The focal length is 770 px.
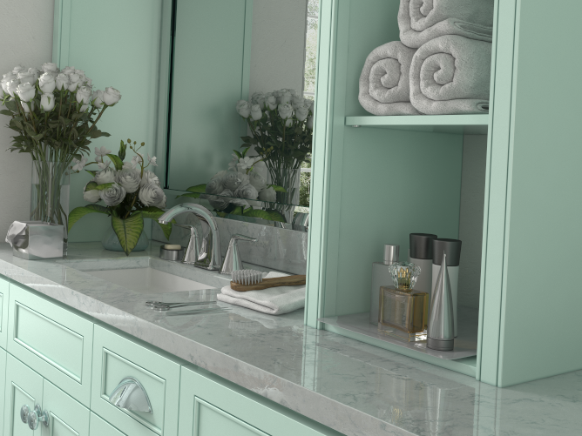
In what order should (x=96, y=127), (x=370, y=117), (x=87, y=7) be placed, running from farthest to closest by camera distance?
(x=87, y=7) → (x=96, y=127) → (x=370, y=117)

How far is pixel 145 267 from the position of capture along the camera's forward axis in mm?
2615

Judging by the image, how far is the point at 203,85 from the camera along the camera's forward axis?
2.79m

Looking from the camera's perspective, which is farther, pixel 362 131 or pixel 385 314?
pixel 385 314

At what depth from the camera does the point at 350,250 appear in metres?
1.69

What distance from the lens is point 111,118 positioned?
114 inches

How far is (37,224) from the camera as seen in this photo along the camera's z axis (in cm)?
245

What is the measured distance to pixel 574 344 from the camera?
1.44 m

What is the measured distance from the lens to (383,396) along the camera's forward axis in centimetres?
123

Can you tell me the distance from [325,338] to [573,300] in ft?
1.55

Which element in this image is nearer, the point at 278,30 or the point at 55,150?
the point at 278,30

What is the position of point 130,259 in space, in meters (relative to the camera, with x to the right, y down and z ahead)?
(-0.54, 0.14, 2.57)

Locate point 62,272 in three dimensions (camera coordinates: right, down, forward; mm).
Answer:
(-651, 156, 2181)

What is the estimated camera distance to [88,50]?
9.24 ft

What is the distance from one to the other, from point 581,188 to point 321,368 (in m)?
0.57

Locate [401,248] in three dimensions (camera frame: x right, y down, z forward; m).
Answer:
(0.25, 0.07, 1.79)

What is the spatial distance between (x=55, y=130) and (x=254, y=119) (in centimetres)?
68

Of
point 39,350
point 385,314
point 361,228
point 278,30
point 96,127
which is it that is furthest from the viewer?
point 385,314

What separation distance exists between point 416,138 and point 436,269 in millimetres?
366

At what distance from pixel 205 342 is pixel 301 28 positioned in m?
1.21

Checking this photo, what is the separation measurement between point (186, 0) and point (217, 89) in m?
0.43

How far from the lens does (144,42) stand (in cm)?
296

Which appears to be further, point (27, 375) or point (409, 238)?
point (27, 375)
